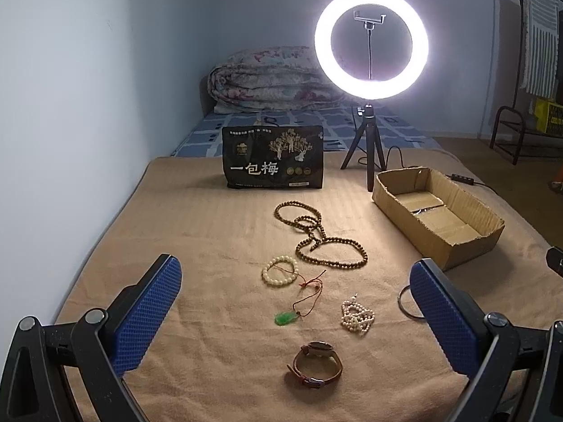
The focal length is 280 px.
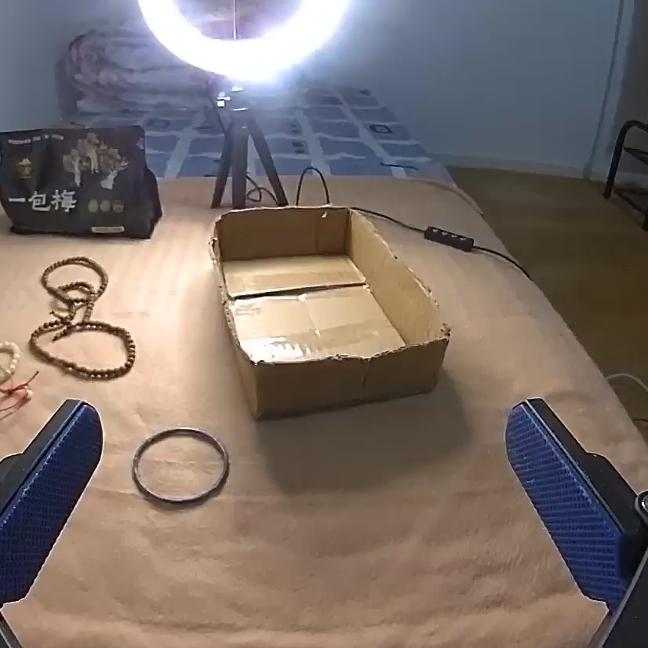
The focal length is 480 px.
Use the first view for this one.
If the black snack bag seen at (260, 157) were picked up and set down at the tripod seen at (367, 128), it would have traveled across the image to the right.
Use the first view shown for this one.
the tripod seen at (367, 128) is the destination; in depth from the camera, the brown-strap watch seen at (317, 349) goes farther
